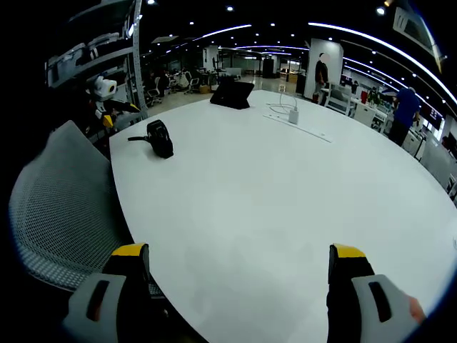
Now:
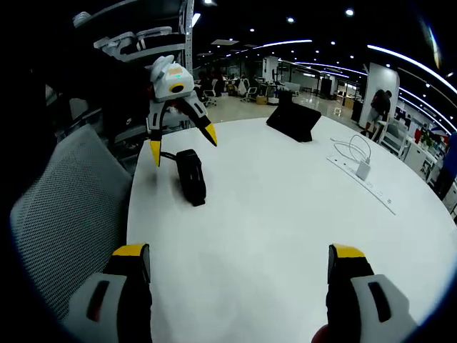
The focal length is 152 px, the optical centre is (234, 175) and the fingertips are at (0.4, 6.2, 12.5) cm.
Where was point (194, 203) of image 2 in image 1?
[165, 156]
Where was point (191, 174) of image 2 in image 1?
[160, 135]
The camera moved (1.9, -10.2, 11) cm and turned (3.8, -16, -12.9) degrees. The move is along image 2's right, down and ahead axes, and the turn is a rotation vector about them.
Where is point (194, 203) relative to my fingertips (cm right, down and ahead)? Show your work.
Match in image 1: (165, 156)
Lens distortion: too large to triangulate
Depth: about 28.3 cm
Right of the camera: about -7.6 cm
Down from the camera: about 5.4 cm
From the fingertips = (right, down, depth) - fingertips = (-7.6, 5.4, 28.3) - (0.4, 6.2, 12.5) = (-8.0, -0.8, 15.8) cm
Between the fingers? no
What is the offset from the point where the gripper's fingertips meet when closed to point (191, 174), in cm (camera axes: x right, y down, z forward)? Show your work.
Match in image 1: (160, 135)
Lens distortion: too large to triangulate
Depth: about 26.7 cm
Right of the camera: about -7.8 cm
Down from the camera: about -0.3 cm
From the fingertips = (right, down, depth) - fingertips = (-7.8, -0.3, 26.7) - (0.4, 6.2, 12.5) = (-8.2, -6.5, 14.2) cm
Between the fingers? no
